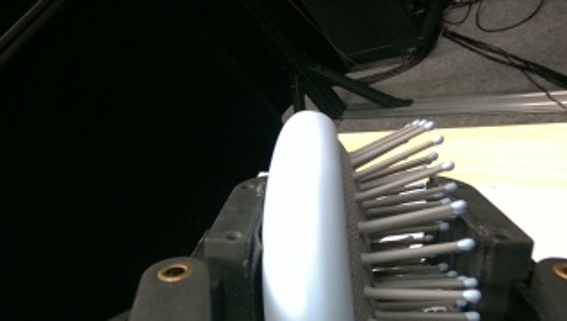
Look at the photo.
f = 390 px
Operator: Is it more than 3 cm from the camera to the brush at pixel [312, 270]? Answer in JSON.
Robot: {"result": true}
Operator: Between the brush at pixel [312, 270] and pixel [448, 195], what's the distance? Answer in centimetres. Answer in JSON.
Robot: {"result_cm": 4.2}
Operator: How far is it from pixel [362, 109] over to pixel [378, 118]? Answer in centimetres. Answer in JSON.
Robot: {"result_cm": 12.1}
